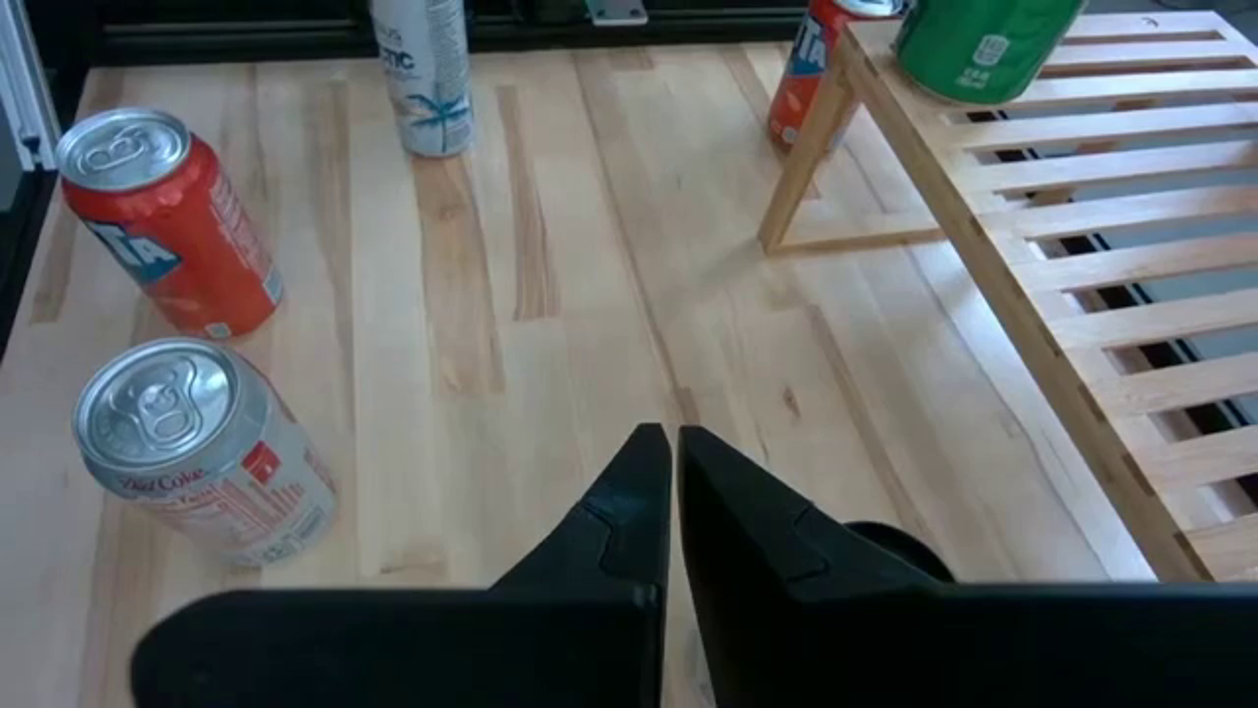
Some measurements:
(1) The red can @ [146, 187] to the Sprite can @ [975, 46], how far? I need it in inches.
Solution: 14.9
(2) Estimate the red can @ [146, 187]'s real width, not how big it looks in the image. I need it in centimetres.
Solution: 6.7
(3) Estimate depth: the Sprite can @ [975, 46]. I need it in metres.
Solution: 0.280
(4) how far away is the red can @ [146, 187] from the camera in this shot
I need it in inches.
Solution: 11.3
